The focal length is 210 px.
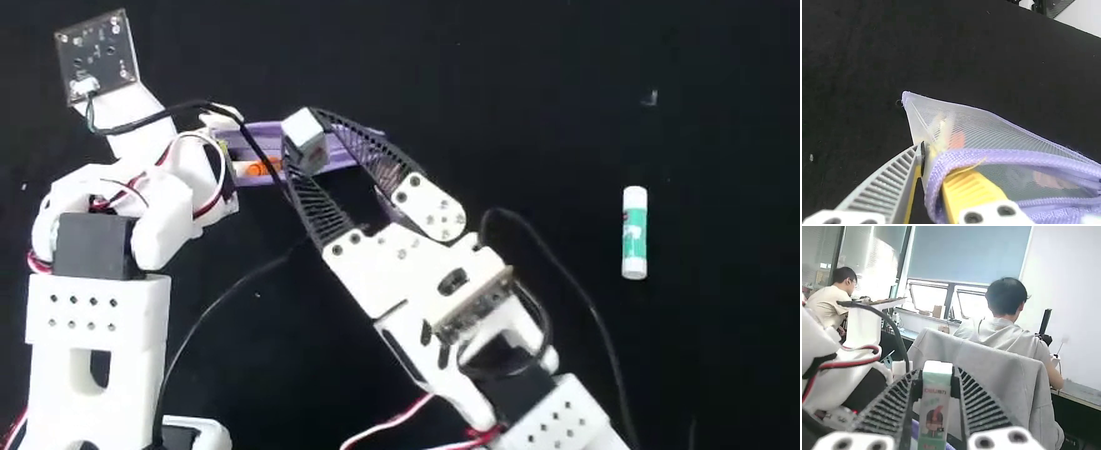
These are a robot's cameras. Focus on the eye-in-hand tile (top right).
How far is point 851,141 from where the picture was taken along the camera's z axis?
26.5 cm

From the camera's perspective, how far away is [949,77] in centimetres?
32.7

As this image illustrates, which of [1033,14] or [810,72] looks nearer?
[810,72]

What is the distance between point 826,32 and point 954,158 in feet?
0.95

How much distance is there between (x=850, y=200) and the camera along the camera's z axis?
0.264 feet

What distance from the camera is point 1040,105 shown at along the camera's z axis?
1.171ft

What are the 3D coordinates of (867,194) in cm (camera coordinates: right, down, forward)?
(-3.2, 3.4, 8.6)

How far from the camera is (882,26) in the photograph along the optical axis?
321 millimetres

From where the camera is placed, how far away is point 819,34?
0.961 feet

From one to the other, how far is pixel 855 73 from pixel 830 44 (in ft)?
0.18

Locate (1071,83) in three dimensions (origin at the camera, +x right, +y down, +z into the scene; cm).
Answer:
(22.8, -4.8, 38.8)

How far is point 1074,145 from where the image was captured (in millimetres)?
352

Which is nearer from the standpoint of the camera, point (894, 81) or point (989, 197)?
point (989, 197)

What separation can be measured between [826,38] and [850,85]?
0.07 metres

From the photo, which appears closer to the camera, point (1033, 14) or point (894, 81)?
point (894, 81)

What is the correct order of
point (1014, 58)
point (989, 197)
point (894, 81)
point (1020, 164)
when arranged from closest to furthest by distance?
point (989, 197), point (1020, 164), point (894, 81), point (1014, 58)

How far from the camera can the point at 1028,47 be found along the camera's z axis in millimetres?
385

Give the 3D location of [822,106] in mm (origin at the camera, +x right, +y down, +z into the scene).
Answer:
(-156, -4, 268)

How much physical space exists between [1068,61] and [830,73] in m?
0.40

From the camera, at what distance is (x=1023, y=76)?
0.36 m

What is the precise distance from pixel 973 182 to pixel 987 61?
287 mm

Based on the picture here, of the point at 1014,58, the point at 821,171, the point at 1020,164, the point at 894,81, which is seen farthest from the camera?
the point at 1014,58

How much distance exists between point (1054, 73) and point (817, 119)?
381mm
